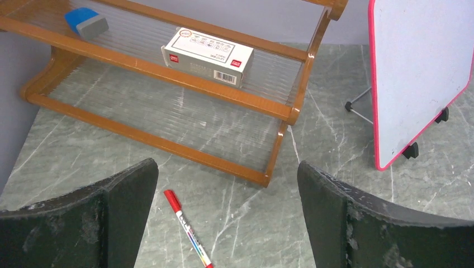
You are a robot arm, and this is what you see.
In the photo, the white box at (199,54) is found to the left of the gripper.
Comparing the red marker at (170,195) with the blue eraser at (88,23), the fingertips are nearer to the red marker.
Projected onto the approach axis, the distance from the fingertips to the white box at (199,54) comes to 20.5 cm.
